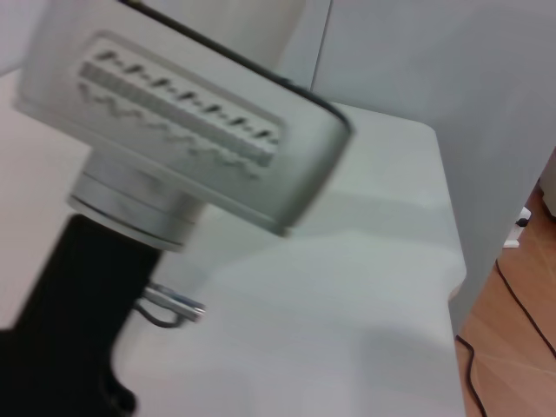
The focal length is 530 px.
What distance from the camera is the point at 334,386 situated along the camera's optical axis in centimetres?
37.5

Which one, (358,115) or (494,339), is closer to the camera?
(358,115)

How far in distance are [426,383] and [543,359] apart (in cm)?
150.8

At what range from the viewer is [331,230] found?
0.543 metres

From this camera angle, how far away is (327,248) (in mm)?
513

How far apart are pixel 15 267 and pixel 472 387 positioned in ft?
4.661

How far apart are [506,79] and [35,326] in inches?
30.20

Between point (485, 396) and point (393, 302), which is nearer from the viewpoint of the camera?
point (393, 302)

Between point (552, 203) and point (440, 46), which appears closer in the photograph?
point (440, 46)

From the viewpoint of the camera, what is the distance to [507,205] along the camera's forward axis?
0.915 m

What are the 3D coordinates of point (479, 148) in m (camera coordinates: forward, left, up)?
(0.864, -0.336, 0.100)

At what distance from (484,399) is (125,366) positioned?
4.584 feet

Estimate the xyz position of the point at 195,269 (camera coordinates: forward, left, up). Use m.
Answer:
(0.452, 0.066, -0.050)

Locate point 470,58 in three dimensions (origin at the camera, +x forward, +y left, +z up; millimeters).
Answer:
(790, -293, 226)

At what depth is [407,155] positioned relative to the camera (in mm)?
737

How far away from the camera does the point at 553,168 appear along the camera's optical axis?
2.548 m

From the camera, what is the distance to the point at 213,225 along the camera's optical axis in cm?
51.1

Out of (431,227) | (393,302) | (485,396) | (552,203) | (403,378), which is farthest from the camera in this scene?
(552,203)

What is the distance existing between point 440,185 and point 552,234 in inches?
77.78

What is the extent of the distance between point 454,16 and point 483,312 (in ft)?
4.318

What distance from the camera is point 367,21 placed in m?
0.786

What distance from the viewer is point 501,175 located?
88.4 centimetres

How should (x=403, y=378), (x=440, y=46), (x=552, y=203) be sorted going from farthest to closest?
(x=552, y=203) > (x=440, y=46) > (x=403, y=378)
